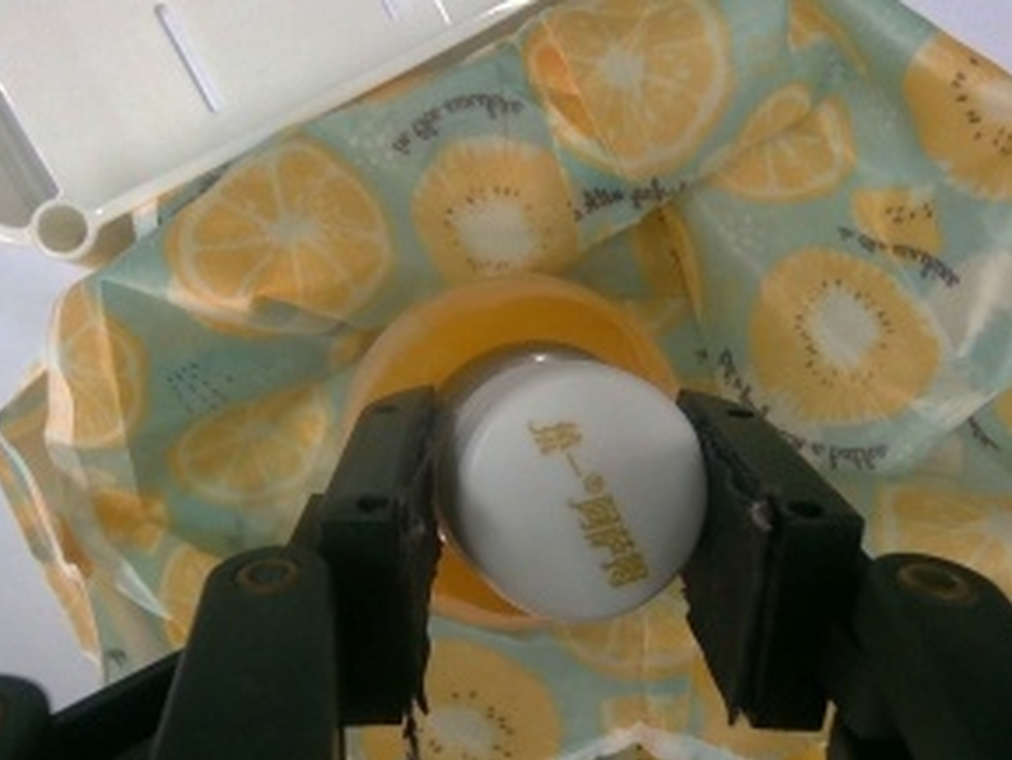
Q1. Which horizontal direction does the fruit-print cloth at pixel x=772, y=166 take toward the white cap at pixel x=576, y=474 in this image, right or left?
A1. left

Q2. which direction in depth does the white cap at pixel x=576, y=474 travel to get to the fruit-print cloth at pixel x=772, y=166: farther from the camera or closer to it?
A2. farther

Q3. On screen, is the fruit-print cloth at pixel x=772, y=166 positioned down or up compared with the white cap at pixel x=576, y=474?
A3. up

Q4. Robot gripper fingers open to 2 in: is the white cap at pixel x=576, y=474 too wide to fit between them? (yes/no)
A4. no

